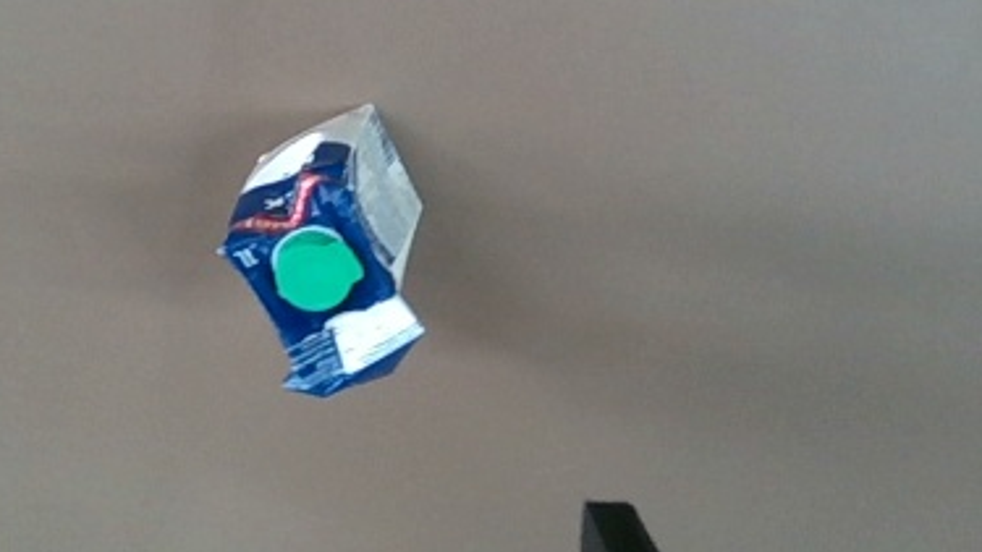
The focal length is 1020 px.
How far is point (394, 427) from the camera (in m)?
0.63
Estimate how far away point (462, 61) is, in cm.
57.6
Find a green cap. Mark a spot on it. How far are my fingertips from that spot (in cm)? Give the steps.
Where the fingertips would meet: at (293, 526), depth ≈ 16.4 cm
Green cap: at (315, 265), depth ≈ 39.6 cm
Forward = object depth - fingertip depth = 39.6 - 16.4 = 23.2 cm
Right of the fingertips ≈ -0.7 cm
Down from the fingertips ≈ -1.8 cm
Total distance = √(forward² + right² + down²) = √(23.2² + (-0.7)² + (-1.8)²) = 23.3 cm
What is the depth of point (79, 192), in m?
0.60
